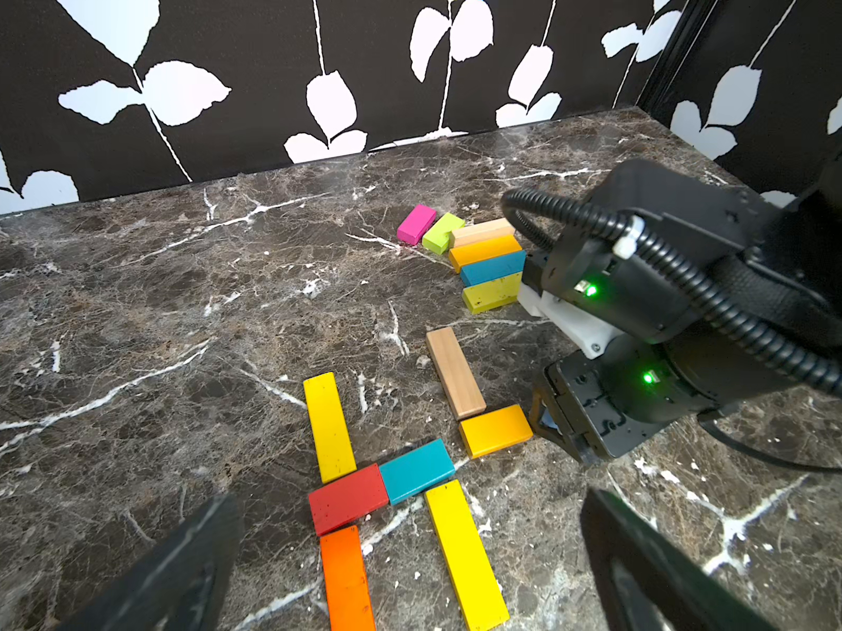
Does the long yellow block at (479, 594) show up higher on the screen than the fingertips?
nope
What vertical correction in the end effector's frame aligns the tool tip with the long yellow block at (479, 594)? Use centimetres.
down: 19.7
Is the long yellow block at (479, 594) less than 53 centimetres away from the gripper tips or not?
yep
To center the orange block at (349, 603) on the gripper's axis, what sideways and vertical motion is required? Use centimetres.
left: 3.9 / down: 19.7
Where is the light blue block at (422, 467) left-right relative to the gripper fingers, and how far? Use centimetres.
right: 1.5
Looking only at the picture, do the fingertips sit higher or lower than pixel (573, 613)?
higher
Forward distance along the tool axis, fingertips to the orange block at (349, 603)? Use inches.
2.8
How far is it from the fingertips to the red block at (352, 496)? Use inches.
8.4
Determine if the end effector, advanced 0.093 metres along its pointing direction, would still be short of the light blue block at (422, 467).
yep
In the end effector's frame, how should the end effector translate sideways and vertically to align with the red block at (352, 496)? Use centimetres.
left: 4.2 / down: 16.7
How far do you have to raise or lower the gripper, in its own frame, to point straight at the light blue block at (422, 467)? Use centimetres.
down: 16.0
